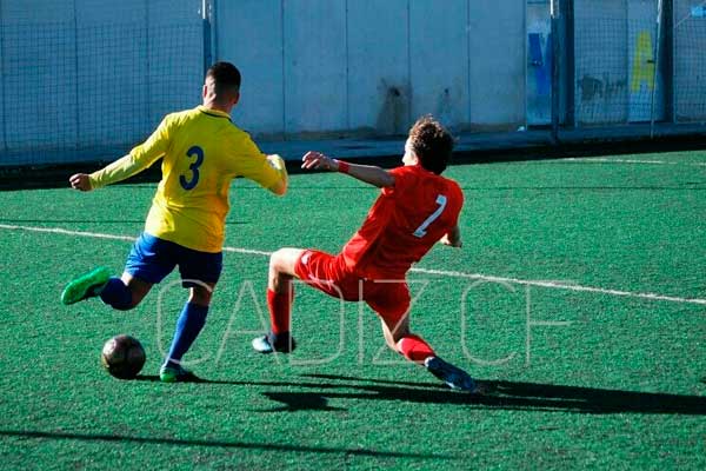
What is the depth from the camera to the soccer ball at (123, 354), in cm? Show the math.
Edge pixels: (100, 356), (146, 356)
Real size parallel to the image plane ≈ 22.9 cm
Size in pixels = 146 - 100 = 46 px
Focal length ≈ 2660 px
Depth = focal length * real size / size in pixels = 2660 * 22.9 / 46 = 1324.2 cm
